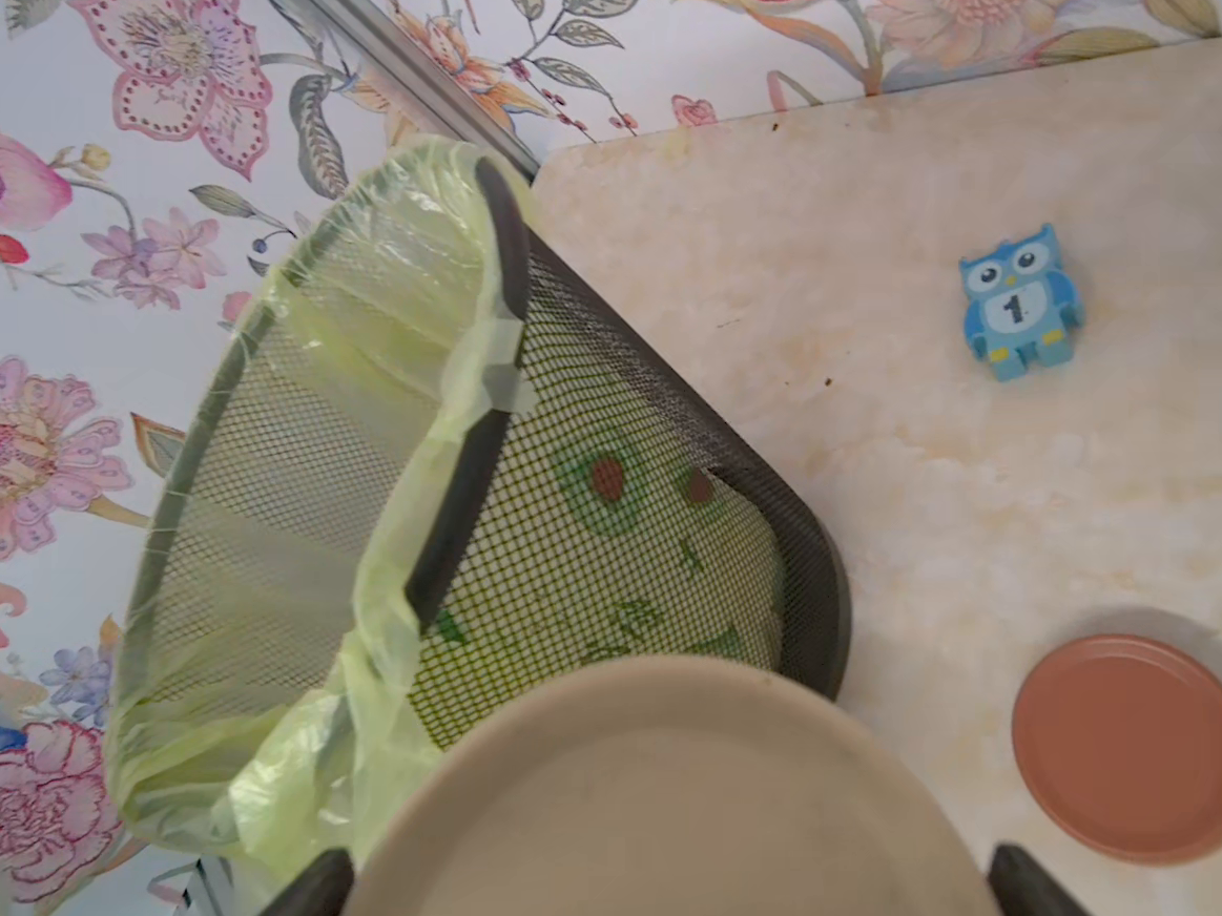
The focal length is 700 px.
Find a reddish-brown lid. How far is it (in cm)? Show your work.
Position in the image: (1134, 751)
Edges: (1059, 825), (1211, 673)
Size in the image = √((1211 − 1059)² + (825 − 673)²) = 215 px
Actual size ≈ 7.9 cm
Distance = focal length × actual size ÷ size in the image = 700 × 7.9 ÷ 215 = 25.7 cm
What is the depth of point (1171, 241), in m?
0.34
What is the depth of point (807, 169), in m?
0.52
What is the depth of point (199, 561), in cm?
31.2
